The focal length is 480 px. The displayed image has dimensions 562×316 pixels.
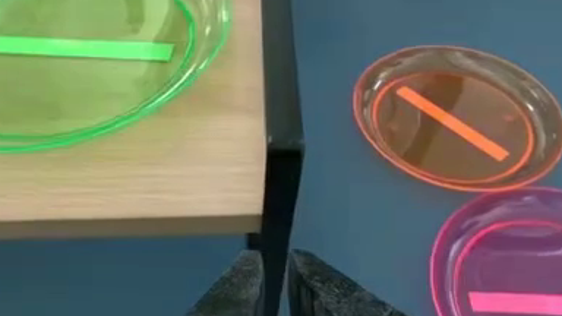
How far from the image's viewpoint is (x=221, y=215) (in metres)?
0.157

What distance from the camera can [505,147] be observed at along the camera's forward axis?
370 millimetres

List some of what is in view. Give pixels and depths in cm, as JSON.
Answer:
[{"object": "glossy translucent green plastic plate", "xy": [43, 57], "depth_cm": 20.5}, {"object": "long light-wood shelf", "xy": [57, 196], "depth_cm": 15.9}]

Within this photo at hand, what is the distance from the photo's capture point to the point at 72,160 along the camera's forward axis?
0.554 ft

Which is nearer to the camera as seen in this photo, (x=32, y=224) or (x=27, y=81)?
(x=32, y=224)

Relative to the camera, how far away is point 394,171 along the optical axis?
1.158ft

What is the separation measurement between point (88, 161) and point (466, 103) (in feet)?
1.053

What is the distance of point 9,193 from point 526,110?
372 mm

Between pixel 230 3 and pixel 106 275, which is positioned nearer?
pixel 230 3

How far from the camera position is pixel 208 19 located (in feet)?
0.741

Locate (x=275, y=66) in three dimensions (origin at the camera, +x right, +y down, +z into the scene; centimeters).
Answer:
(-0.2, -2.9, 15.6)

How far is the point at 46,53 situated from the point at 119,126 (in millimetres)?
62

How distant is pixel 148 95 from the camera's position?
0.191 metres

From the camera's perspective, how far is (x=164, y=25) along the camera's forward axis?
0.730ft

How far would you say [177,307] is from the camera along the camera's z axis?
0.917 ft

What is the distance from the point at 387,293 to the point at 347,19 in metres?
0.281

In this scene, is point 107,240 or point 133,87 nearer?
point 133,87

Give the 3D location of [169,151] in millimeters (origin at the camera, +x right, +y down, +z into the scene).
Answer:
(-42, -2, 173)
